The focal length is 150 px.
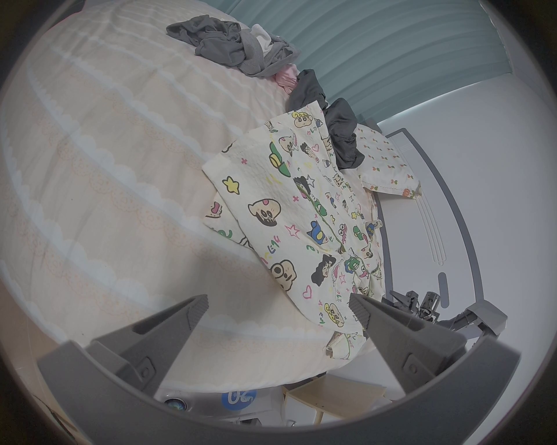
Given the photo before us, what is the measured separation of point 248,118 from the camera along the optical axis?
22.9cm

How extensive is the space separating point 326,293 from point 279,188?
19.2cm

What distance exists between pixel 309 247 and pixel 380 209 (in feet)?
2.815

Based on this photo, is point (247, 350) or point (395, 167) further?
point (395, 167)

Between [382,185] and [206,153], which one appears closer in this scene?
[206,153]

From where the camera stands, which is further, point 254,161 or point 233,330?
point 254,161

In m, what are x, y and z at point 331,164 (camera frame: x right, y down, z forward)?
(0.152, -0.164, 0.400)

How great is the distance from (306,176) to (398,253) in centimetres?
71.1

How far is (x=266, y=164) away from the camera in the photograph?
163 millimetres

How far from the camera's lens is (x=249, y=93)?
25.8 centimetres

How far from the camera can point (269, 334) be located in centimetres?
15.1

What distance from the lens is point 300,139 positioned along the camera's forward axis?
331 millimetres

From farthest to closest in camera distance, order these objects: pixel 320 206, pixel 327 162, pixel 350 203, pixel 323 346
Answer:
pixel 350 203
pixel 327 162
pixel 320 206
pixel 323 346

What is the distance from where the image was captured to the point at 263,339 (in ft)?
0.473

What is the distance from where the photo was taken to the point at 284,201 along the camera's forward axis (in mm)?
189

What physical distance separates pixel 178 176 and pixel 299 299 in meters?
0.206

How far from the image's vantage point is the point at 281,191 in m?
0.182

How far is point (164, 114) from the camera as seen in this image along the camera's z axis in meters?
0.128

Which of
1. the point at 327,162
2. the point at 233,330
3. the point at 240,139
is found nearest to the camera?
the point at 233,330

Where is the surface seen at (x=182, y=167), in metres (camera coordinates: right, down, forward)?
(-0.100, -0.057, 0.136)

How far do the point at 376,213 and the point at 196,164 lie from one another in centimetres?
95.6

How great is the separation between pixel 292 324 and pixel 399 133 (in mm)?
1527

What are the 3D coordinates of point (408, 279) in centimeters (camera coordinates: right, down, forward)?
(61.9, 27.5, 54.7)
